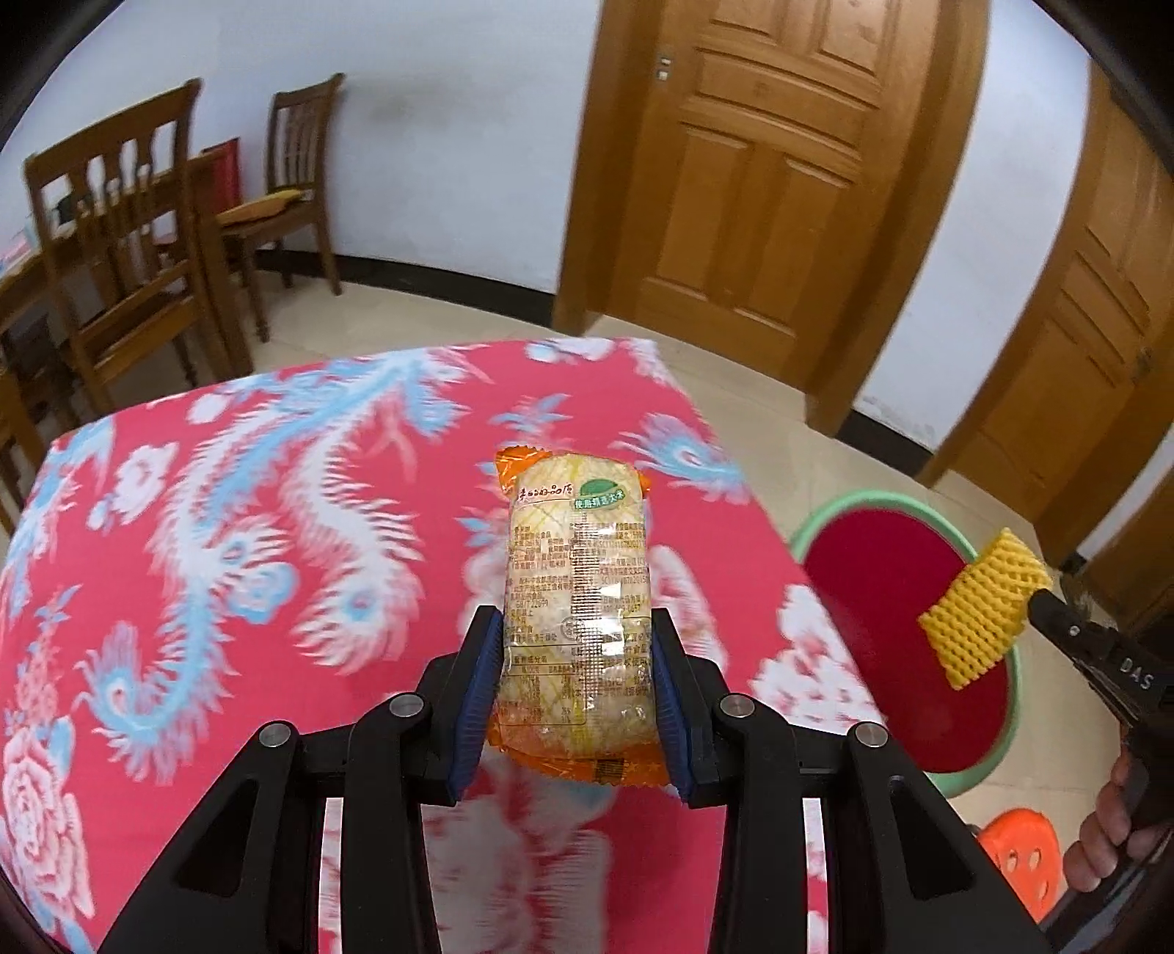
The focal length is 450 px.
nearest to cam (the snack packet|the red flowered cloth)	snack packet
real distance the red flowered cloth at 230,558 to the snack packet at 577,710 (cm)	20.0
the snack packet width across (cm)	3.8
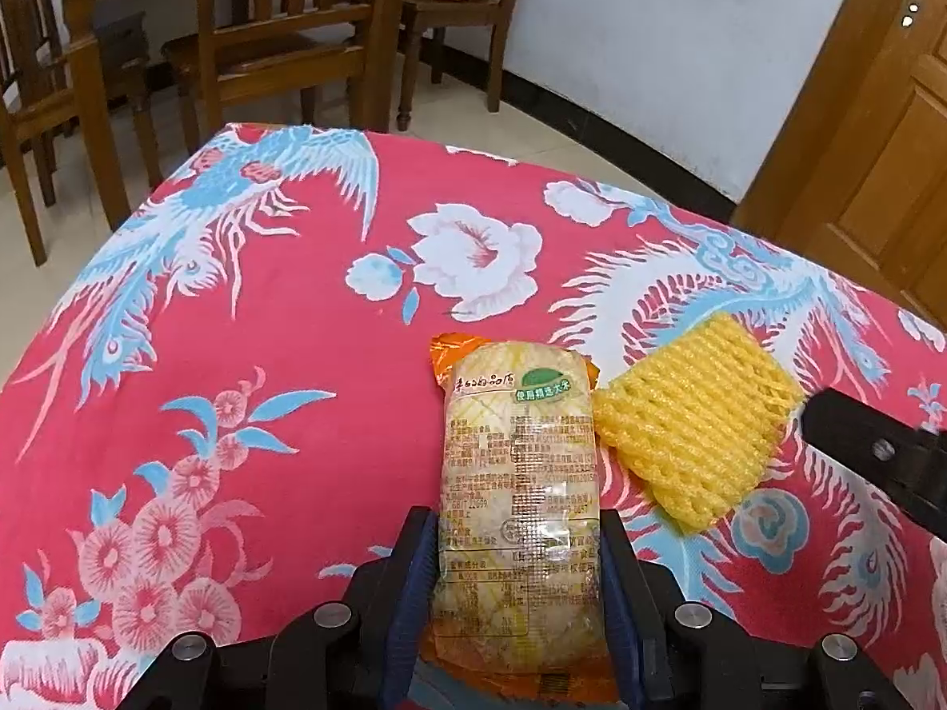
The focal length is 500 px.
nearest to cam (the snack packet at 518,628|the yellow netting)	snack packet
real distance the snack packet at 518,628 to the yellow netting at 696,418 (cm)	9.0
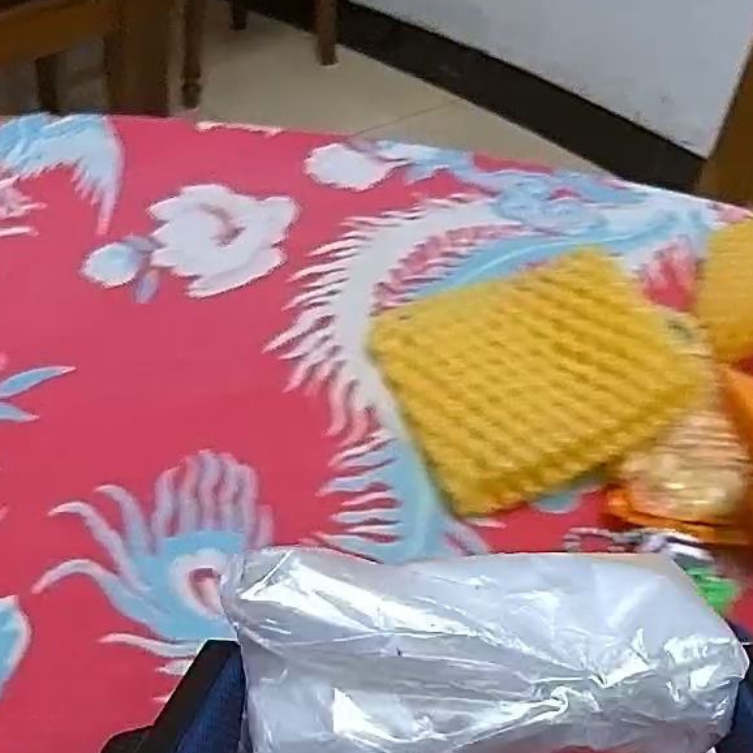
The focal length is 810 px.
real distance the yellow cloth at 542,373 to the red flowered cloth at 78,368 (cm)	14.8
